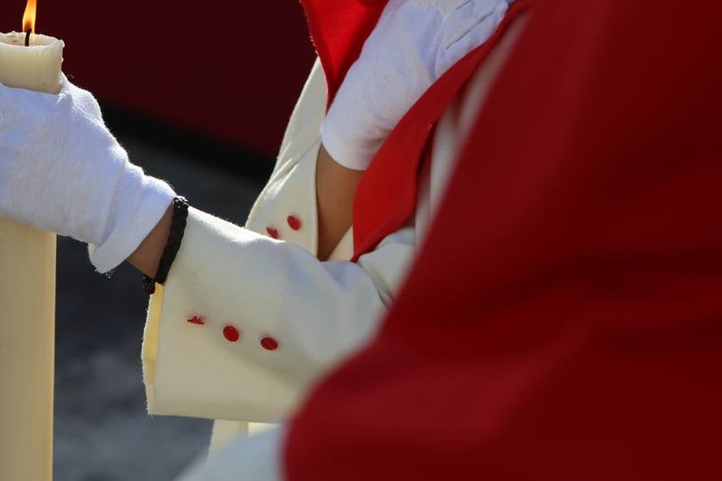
The image puts the black beaded bracelet at a depth of 1.58 meters.
Lengthwise, the black beaded bracelet comes in at around 0.07 meters.
